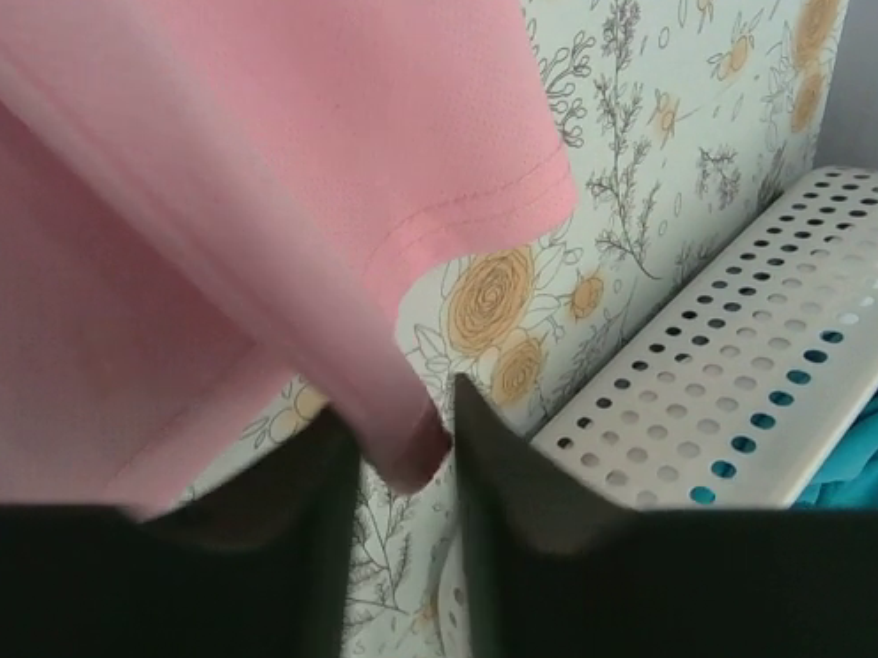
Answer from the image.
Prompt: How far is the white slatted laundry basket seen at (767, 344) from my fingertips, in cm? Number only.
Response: 16.2

